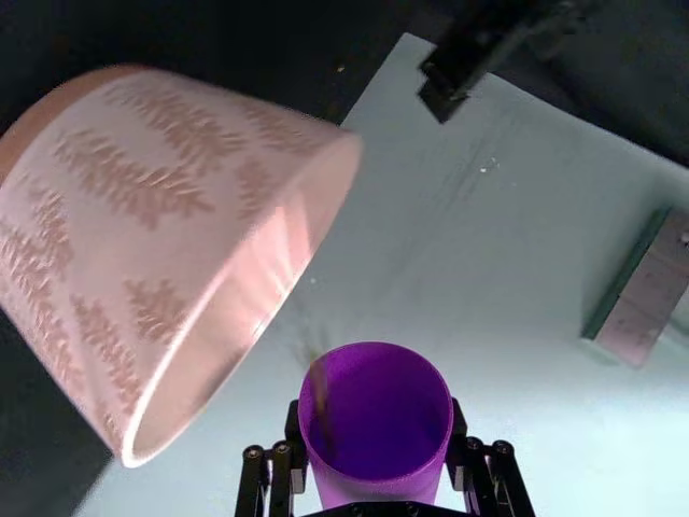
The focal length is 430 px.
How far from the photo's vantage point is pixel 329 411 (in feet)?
0.55

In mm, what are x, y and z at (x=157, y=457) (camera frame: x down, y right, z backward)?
(337, -316, -715)

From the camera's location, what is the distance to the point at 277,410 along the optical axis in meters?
0.72

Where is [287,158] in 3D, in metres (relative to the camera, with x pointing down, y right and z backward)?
(-0.025, -0.014, -0.105)

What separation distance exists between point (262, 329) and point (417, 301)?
1.773 ft

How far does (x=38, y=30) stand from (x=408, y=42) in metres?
0.76

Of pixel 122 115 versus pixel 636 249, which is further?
pixel 636 249

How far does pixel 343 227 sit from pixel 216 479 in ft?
1.57

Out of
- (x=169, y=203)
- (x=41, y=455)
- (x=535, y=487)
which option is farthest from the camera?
(x=535, y=487)

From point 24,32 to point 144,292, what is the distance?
77 millimetres

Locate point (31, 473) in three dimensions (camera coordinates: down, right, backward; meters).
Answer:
(0.146, -0.212, -0.286)

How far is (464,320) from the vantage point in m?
0.73

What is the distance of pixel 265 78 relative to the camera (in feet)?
0.79

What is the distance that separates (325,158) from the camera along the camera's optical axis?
113 mm

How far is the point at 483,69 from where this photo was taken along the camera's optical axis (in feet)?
0.52

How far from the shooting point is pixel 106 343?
0.10m

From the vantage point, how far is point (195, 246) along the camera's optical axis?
9.3 cm

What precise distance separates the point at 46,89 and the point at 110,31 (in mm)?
26

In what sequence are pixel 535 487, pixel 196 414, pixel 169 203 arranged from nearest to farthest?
pixel 169 203, pixel 196 414, pixel 535 487

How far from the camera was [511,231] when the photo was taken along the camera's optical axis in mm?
738

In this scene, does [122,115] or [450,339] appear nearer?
[122,115]

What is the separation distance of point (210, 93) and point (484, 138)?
706mm

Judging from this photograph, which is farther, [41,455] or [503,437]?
[503,437]
